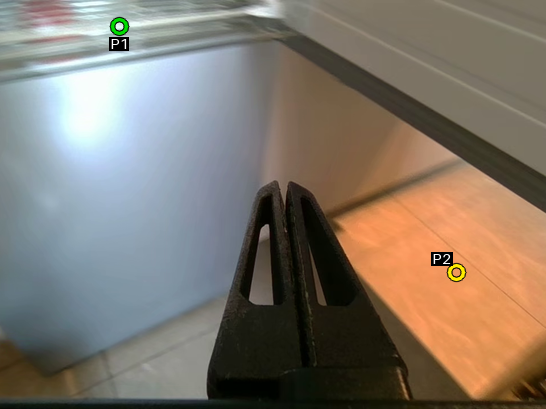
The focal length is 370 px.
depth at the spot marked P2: 131.9 cm
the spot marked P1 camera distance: 53.2 cm
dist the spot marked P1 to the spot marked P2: 128.5 cm
